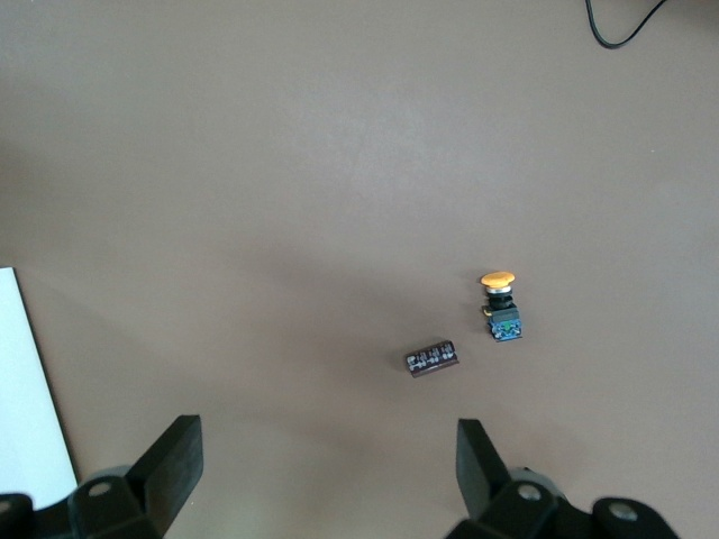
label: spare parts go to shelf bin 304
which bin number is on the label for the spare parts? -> bin 304
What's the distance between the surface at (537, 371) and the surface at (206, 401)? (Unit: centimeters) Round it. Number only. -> 44
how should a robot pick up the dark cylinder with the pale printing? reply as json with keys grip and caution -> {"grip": "close the fingers gently across its round sides", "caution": "it could roll, so line up before closing and don't squeeze hard"}
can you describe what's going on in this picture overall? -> a plain beige-grey surface is seen from above, with two black gripper fingers poking in along the bottom. a small dark cylinder and a yellow-capped button part with a blue base lie near each other right of the middle. there's also a white panel at the left edge and a black cable at the top right.
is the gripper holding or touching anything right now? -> no, the fingers are open and there's nothing between them.
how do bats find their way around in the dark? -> many bats use echolocation, making high-pitched calls and listening for the echoes.
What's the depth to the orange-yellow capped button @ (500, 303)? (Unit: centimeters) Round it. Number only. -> 52
